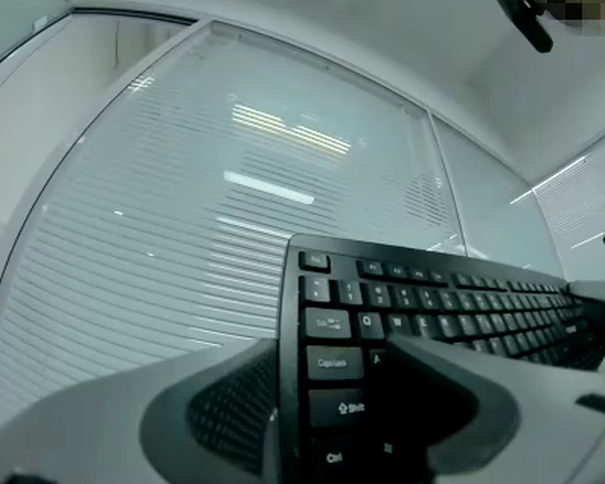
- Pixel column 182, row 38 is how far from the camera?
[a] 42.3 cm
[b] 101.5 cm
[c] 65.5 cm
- c
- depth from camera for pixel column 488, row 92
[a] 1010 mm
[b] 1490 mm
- b
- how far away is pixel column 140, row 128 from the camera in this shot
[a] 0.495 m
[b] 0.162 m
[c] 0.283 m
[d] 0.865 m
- a
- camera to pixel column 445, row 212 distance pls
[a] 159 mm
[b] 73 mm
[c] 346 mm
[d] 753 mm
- d
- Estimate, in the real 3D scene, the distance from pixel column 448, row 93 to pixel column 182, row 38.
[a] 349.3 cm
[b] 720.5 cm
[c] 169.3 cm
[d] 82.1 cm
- c
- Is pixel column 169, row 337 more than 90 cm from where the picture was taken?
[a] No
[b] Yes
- a
